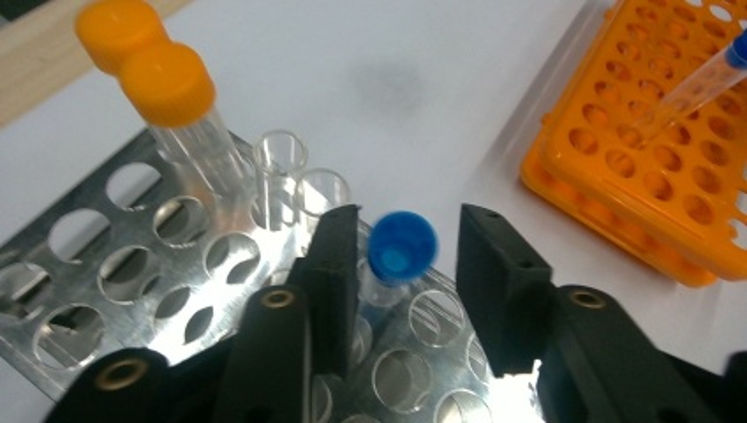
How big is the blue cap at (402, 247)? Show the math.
Physical span ≈ 1.7 cm
Endpoints: (402, 212), (402, 282)
Span in the image = 282 − 212 = 70 px
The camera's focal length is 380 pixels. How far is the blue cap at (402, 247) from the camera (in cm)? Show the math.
Depth = focal length × physical span ÷ span in the image = 380 × 1.7 ÷ 70 = 9.2 cm
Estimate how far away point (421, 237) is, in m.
0.09
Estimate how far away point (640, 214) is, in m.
0.20
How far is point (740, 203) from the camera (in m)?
0.23
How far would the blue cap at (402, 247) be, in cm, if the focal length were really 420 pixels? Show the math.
Depth = focal length × physical span ÷ span in the image = 420 × 1.7 ÷ 70 = 10.2 cm
